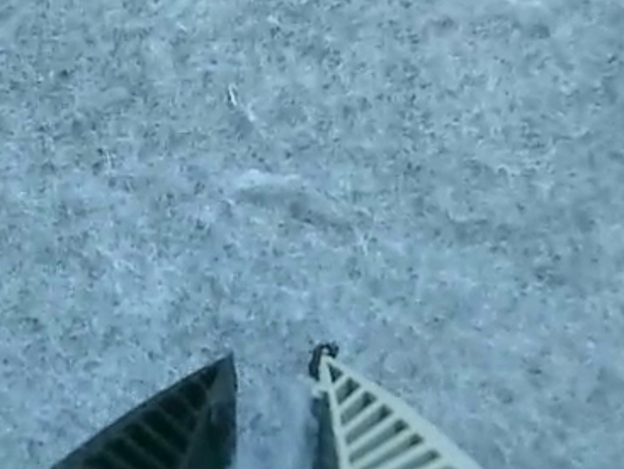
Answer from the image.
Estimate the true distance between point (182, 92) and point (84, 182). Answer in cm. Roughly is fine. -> About 3 centimetres apart.
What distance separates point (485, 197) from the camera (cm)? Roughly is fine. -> I'd estimate 14 centimetres.
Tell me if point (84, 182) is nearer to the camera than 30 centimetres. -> Yes
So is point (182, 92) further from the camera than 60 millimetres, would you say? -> Yes
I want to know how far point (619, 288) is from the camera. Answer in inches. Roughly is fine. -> Around 5 inches.
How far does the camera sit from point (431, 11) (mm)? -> I'd estimate 151 millimetres.
